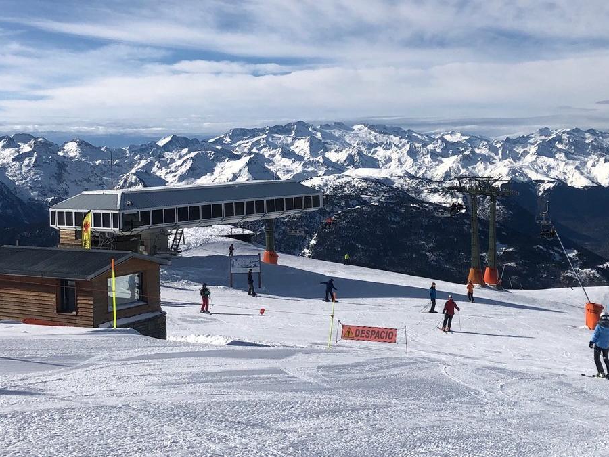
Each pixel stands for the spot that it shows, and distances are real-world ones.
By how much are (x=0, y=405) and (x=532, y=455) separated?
8353mm

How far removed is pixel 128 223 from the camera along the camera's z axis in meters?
44.7

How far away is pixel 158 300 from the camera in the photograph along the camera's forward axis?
27.0 meters

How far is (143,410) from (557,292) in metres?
54.1

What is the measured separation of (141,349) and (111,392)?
4.71 metres

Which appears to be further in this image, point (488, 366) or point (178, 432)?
point (488, 366)

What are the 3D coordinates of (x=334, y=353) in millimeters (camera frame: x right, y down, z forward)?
(840, 3471, 17986)

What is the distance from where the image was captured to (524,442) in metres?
9.89

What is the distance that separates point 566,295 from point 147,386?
51.7 m

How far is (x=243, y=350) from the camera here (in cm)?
1716

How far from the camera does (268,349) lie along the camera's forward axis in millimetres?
17586

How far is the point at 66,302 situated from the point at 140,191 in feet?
72.9

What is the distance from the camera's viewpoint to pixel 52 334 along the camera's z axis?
61.0 ft

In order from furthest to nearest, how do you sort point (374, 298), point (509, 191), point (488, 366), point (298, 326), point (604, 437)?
point (509, 191) > point (374, 298) > point (298, 326) > point (488, 366) > point (604, 437)

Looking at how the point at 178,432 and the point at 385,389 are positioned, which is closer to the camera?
the point at 178,432

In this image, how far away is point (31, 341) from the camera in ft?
55.7

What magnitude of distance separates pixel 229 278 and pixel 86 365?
98.7 feet

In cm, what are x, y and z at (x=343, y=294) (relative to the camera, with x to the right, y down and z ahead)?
(246, 420, 4083)

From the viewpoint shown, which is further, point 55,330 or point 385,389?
point 55,330

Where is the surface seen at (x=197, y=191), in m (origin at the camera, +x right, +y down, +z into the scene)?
(-8.35, -2.86, 50.81)

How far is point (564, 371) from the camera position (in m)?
18.1

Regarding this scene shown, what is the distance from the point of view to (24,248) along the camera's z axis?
91.8 ft

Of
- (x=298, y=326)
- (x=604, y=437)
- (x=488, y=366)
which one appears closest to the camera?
(x=604, y=437)
